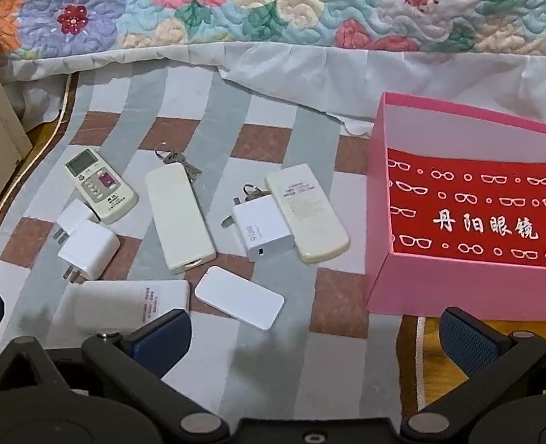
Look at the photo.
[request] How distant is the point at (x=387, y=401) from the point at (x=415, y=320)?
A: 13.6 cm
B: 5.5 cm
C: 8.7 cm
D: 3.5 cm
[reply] C: 8.7 cm
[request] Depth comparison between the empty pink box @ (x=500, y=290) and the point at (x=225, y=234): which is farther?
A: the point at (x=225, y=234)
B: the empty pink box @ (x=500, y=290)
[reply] A: the point at (x=225, y=234)
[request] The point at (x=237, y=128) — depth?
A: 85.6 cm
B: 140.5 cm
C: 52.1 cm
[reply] C: 52.1 cm
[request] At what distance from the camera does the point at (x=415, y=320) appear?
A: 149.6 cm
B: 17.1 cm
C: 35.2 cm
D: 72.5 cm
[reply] C: 35.2 cm
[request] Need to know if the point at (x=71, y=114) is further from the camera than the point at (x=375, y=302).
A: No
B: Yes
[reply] B: Yes
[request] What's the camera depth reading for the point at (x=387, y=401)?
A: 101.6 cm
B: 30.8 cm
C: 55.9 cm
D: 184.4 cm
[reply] B: 30.8 cm
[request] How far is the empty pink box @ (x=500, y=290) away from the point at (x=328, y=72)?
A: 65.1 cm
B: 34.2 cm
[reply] B: 34.2 cm
